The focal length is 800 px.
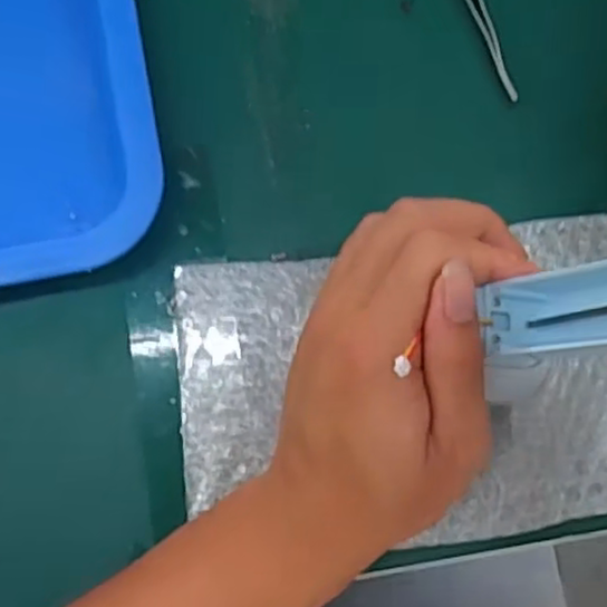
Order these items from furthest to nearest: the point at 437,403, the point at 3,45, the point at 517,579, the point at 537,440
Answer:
the point at 517,579 > the point at 3,45 > the point at 537,440 > the point at 437,403

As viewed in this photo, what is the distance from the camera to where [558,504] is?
0.330 metres

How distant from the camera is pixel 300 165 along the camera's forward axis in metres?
0.349

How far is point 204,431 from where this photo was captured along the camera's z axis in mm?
337

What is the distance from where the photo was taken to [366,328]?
26.2cm

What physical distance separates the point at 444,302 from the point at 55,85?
0.290m

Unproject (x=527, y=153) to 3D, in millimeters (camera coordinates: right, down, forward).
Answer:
(100, -67, 347)

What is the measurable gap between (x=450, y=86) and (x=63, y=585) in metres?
0.263

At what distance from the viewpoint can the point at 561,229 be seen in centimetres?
34.0

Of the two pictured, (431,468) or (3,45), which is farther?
(3,45)

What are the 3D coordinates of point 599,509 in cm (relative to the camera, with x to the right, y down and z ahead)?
(12.4, 8.6, 33.6)

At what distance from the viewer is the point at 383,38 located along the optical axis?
0.353 meters

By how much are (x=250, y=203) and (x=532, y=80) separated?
0.139 meters

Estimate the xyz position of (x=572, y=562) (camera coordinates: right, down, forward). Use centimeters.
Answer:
(17.9, 17.1, 53.4)

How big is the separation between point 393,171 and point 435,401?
0.131m

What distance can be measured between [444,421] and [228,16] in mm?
205

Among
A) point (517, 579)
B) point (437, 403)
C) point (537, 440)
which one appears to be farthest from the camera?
point (517, 579)

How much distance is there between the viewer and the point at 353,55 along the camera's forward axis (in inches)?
13.88

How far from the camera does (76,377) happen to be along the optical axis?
33.9 cm

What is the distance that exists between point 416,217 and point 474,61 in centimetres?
11.7

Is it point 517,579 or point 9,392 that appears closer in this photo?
point 9,392

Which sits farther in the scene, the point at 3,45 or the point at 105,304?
the point at 3,45

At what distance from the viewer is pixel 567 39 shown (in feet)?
1.203
